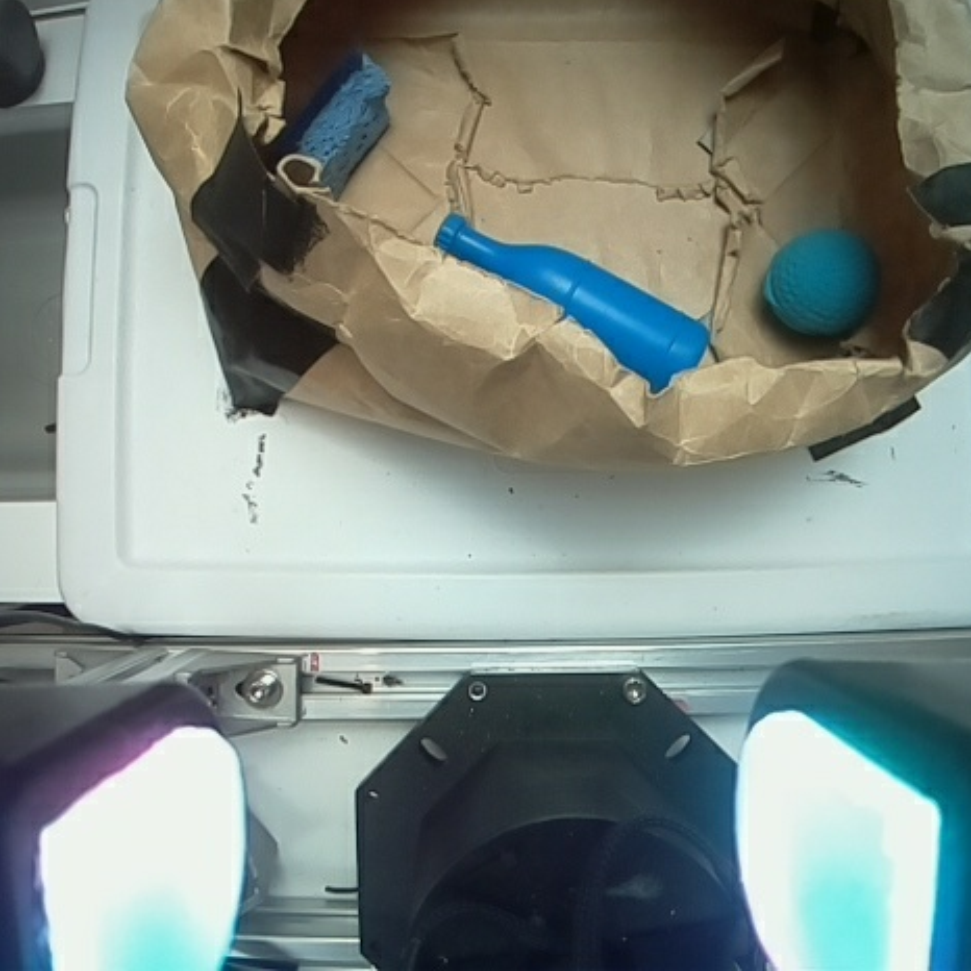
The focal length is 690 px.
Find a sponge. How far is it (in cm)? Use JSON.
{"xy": [336, 113], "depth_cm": 25.9}
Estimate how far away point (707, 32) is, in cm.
28.2
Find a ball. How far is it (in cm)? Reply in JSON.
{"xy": [819, 282], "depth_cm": 25.1}
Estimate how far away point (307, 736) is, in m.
0.27
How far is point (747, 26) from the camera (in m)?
0.28
